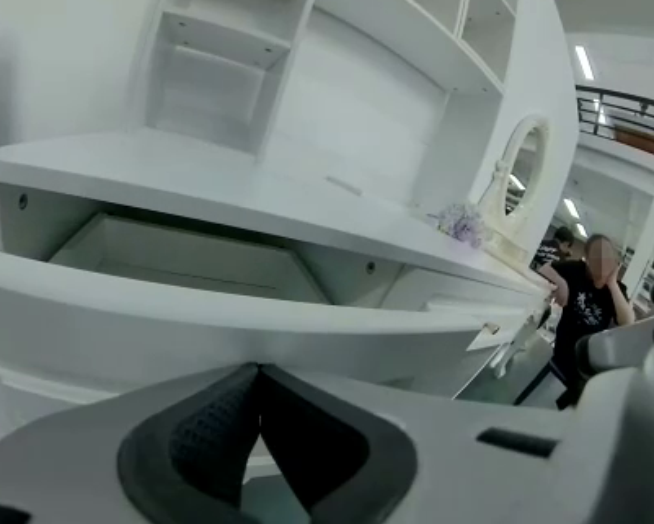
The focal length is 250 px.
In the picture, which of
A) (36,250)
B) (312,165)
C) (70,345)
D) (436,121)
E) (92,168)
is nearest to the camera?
(70,345)

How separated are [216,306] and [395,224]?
0.328 meters

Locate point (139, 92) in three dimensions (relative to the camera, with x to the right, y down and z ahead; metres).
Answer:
(-0.329, -0.324, 0.308)

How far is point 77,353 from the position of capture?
2.79 inches

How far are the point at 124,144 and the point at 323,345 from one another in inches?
12.05

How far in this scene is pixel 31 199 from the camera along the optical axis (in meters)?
0.112

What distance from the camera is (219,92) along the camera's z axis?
54.6 cm

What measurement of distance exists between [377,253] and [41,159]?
28.0 cm

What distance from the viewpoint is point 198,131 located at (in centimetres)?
56.7

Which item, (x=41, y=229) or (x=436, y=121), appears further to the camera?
(x=436, y=121)

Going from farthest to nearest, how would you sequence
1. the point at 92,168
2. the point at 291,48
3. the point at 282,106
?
the point at 282,106 > the point at 291,48 > the point at 92,168

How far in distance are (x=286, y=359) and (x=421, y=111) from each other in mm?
1051

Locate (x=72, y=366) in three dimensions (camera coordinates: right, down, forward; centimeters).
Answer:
(-11.3, 5.3, 7.1)

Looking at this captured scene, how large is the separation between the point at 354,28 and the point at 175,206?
872 mm

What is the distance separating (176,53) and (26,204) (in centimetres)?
61.5

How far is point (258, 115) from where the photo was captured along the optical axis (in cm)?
53.5

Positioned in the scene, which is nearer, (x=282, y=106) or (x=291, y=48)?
(x=291, y=48)

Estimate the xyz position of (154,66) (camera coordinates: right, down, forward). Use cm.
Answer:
(-31.8, -40.0, 32.3)

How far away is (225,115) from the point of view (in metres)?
0.585

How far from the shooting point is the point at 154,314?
0.273 feet

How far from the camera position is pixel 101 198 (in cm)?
10.6

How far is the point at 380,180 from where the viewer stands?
3.071ft

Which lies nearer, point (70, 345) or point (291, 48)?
point (70, 345)
